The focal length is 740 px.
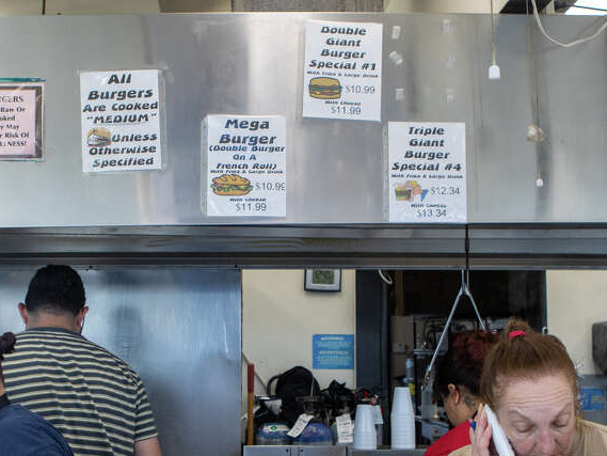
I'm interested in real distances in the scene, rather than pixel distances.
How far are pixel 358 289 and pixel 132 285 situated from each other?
11.5 ft

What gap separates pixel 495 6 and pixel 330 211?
2.61ft

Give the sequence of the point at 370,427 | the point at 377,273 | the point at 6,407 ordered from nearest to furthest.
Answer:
the point at 6,407 → the point at 370,427 → the point at 377,273

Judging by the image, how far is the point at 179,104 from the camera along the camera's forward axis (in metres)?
1.85

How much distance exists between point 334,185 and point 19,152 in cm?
78

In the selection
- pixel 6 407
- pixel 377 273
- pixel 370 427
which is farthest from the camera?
pixel 377 273

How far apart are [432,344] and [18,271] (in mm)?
3380

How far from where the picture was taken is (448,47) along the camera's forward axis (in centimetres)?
194

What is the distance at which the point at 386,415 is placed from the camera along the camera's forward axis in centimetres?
545

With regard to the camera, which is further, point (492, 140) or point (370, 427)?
point (370, 427)

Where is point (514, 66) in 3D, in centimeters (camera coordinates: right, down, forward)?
(51, -39, 196)

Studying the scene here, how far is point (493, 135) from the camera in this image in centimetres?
192

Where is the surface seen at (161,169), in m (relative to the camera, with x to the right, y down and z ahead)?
(-0.35, -0.14, 1.82)

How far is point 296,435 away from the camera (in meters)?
3.50

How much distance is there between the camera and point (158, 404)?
9.78 feet

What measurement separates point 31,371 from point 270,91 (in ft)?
3.57

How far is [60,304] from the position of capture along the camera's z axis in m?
2.30

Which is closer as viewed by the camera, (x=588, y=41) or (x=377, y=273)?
(x=588, y=41)

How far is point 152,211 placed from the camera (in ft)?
5.93

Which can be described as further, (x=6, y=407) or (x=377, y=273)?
(x=377, y=273)

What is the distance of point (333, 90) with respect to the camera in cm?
188

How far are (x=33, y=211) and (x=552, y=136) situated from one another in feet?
4.25

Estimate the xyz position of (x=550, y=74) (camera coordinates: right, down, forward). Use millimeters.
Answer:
(603, -374, 1960)
